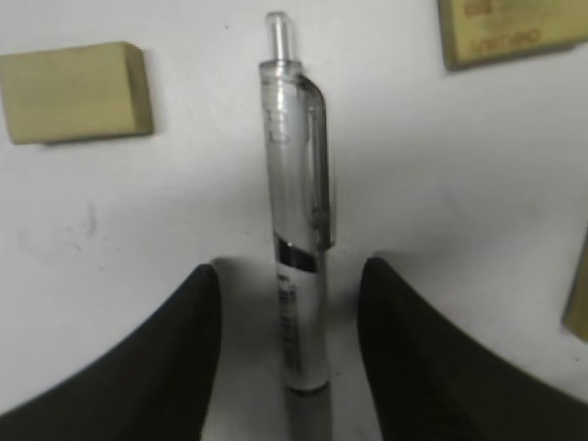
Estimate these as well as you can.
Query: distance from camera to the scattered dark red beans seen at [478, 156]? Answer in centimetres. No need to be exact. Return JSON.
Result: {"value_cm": null}
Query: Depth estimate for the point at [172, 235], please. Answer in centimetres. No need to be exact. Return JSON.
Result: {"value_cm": 12}
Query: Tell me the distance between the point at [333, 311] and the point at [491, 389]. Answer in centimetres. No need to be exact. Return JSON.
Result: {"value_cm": 6}
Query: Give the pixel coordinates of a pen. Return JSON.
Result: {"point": [299, 231]}
